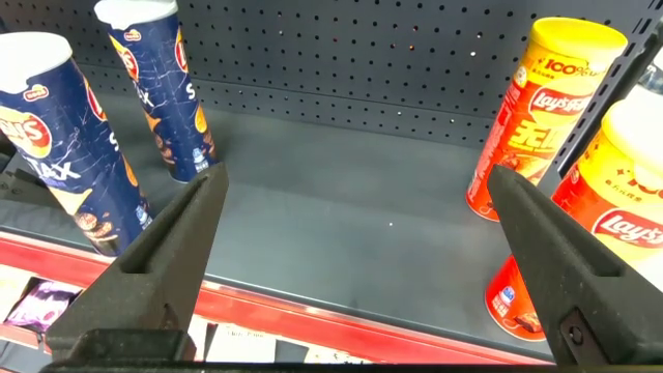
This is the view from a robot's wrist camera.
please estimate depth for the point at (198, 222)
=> 0.097 m
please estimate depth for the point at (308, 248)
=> 0.365 m
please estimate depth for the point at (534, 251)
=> 0.095 m
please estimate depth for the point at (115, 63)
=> 0.532 m
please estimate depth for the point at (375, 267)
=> 0.350 m
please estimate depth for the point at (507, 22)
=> 0.384 m
